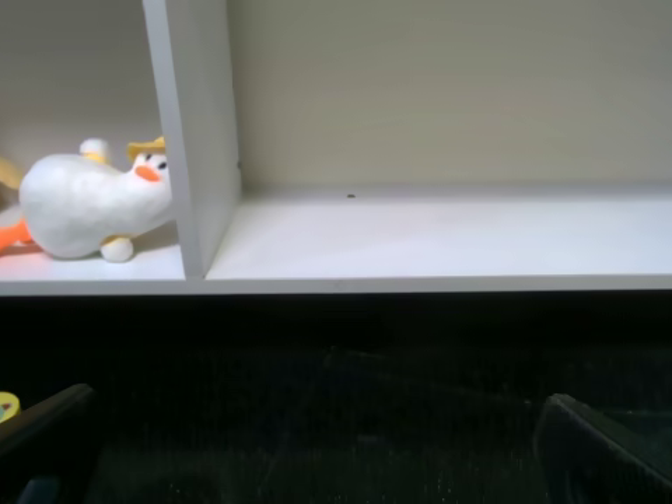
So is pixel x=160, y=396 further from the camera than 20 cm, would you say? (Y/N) Y
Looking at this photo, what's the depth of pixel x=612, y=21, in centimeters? It's about 42.1 cm away.
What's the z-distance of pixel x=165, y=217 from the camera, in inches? Close to 13.3 in.
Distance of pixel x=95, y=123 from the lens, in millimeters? Estimated at 414 mm.
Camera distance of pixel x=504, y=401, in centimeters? Roughly 32.3 cm from the viewpoint.
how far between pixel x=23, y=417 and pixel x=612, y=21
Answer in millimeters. ~515 mm
